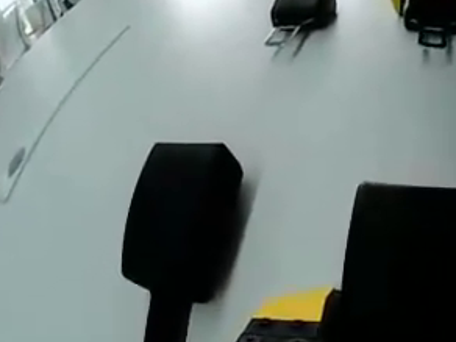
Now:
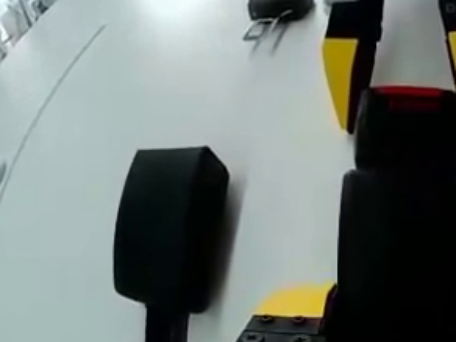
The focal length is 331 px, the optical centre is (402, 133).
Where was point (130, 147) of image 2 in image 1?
[148, 142]
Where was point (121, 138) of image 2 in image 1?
[139, 133]
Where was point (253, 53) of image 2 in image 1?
[275, 59]
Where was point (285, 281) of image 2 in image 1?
[290, 280]
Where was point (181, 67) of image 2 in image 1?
[203, 69]
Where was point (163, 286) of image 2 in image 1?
[169, 274]
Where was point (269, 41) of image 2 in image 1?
[290, 47]
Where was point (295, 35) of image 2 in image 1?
[316, 42]
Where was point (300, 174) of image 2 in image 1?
[313, 176]
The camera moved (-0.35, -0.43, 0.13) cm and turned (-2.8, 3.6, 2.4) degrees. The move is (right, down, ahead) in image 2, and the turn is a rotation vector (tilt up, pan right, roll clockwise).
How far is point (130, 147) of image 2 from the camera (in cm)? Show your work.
Match in image 1: (148, 142)
Lens distortion: too large to triangulate
Estimated depth ≈ 16.1 cm
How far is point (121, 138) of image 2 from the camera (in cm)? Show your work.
Match in image 1: (139, 133)
Lens distortion: too large to triangulate
Estimated depth ≈ 16.5 cm
